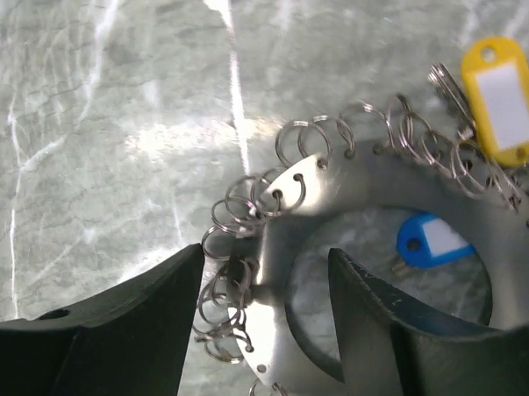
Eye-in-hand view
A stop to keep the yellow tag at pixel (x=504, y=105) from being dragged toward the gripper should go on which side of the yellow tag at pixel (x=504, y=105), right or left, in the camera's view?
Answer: Left.
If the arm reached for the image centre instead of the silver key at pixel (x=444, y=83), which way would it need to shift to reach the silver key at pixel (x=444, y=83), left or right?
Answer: Right.
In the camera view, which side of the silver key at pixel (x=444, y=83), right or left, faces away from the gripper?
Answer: Right.
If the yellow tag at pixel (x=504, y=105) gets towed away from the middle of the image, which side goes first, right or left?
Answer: Right.
